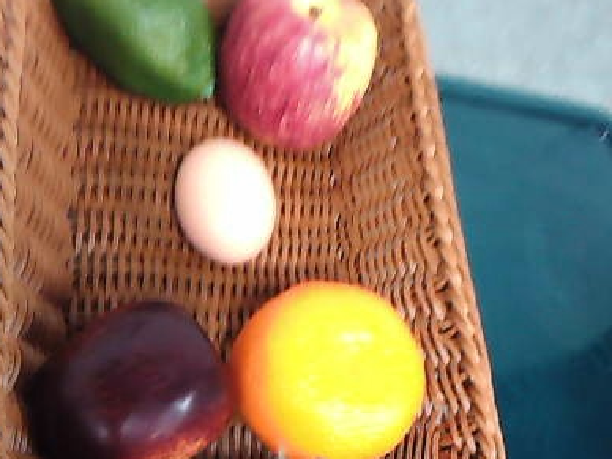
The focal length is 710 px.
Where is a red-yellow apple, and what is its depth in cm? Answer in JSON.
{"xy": [300, 44], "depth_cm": 30.3}
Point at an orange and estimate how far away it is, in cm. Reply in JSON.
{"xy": [327, 360], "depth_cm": 26.1}
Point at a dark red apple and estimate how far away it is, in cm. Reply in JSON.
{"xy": [131, 399], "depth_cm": 23.2}
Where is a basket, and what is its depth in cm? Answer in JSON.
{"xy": [74, 232], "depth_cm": 30.8}
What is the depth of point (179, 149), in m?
0.342
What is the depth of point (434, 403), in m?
0.304
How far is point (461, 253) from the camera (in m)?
0.315
